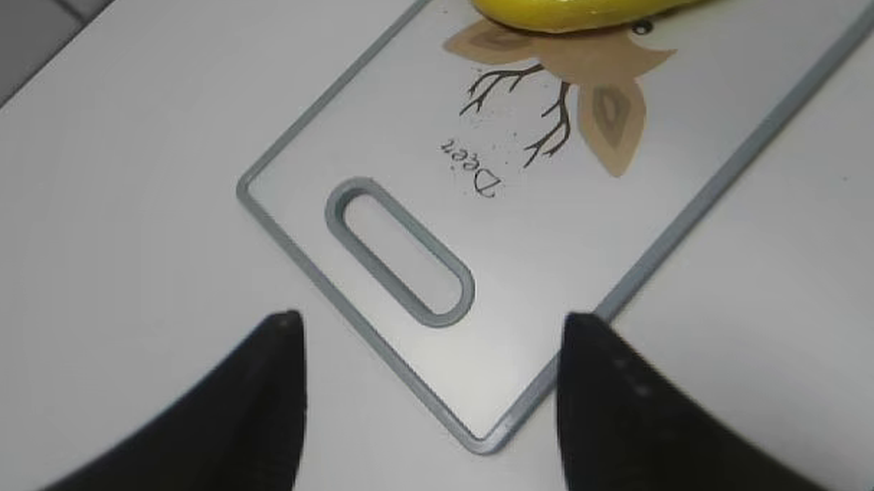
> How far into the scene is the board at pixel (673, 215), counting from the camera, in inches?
about 14.8 inches
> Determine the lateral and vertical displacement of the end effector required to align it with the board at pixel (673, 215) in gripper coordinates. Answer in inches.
right by 5.2 inches, then down by 3.1 inches
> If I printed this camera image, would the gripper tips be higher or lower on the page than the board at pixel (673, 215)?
lower
